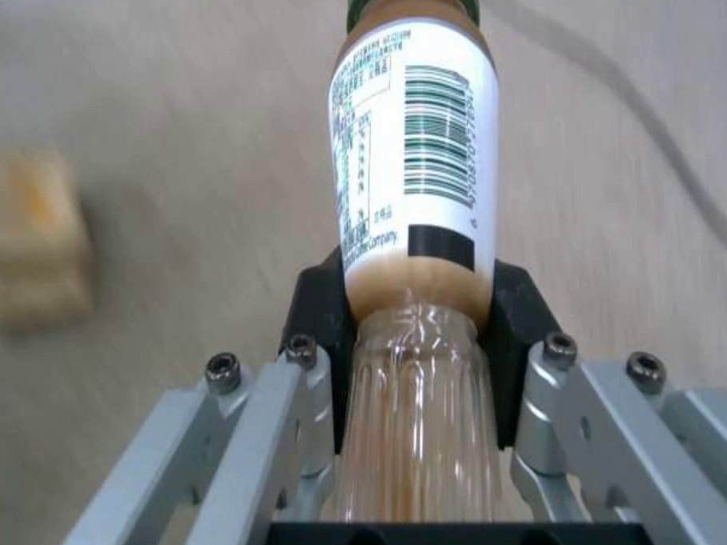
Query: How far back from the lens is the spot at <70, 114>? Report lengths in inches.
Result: ~24.4 inches.
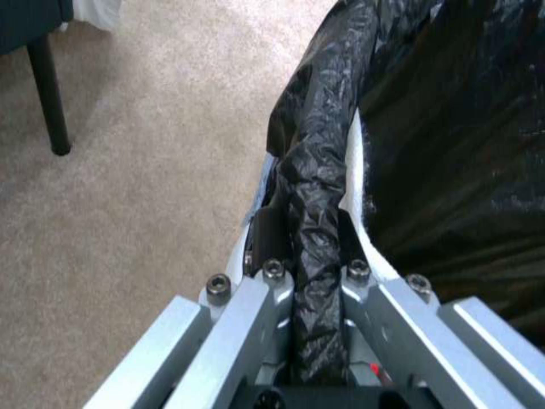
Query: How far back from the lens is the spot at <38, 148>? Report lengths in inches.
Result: ~17.6 inches.
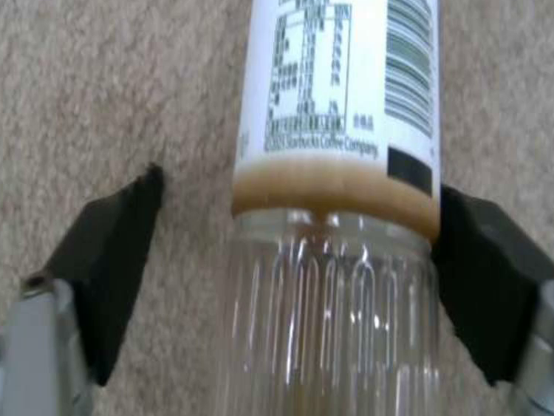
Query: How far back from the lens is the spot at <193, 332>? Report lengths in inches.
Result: ~4.3 inches.
